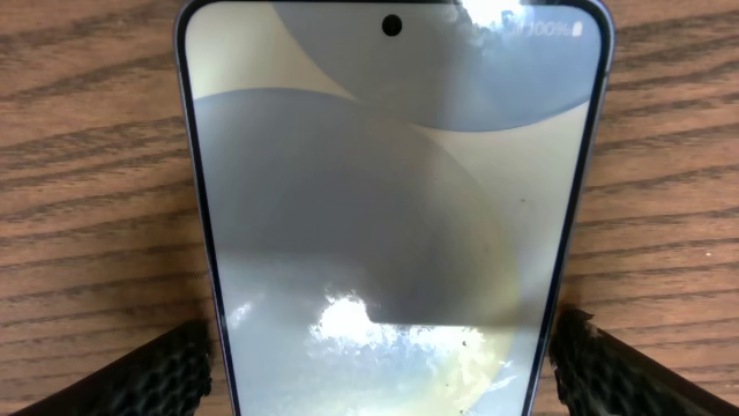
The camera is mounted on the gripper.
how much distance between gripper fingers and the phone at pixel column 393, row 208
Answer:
Something like 4 cm.
